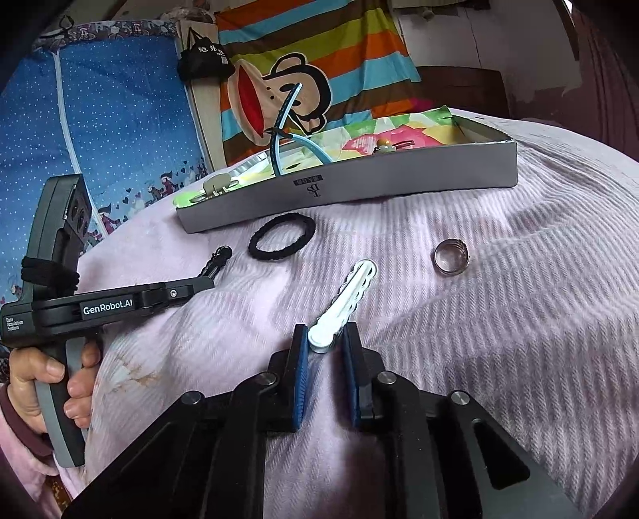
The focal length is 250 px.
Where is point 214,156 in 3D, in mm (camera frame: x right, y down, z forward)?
(-662, -705, 1313)

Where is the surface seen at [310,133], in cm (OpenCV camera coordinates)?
(-6.0, -81.7, 131.2)

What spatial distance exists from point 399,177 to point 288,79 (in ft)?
5.39

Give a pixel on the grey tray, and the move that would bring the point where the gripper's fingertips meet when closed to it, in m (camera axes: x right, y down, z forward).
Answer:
(399, 180), offset (0.055, -0.100, 0.031)

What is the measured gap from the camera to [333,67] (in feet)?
3.90

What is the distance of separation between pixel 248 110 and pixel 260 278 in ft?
5.10

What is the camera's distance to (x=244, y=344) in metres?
0.11

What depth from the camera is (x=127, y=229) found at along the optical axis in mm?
267

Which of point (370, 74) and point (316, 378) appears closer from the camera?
point (316, 378)

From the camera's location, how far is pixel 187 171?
1044 mm

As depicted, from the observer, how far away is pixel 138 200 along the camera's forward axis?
79.6cm

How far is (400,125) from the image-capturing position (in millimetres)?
319

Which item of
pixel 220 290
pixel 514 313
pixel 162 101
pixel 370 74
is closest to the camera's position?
pixel 514 313

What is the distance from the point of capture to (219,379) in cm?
9.3

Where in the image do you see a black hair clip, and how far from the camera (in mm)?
(218, 260), 195 mm

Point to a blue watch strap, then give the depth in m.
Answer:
(279,125), 0.173 m

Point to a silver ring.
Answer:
[451,256]

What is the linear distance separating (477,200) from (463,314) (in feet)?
0.31

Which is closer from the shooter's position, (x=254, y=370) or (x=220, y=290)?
(x=254, y=370)

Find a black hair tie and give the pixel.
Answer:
(282, 236)

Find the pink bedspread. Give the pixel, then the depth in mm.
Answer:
[519,319], 62 mm

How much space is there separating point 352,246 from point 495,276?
0.08 m

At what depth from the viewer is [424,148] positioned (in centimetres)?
13.8
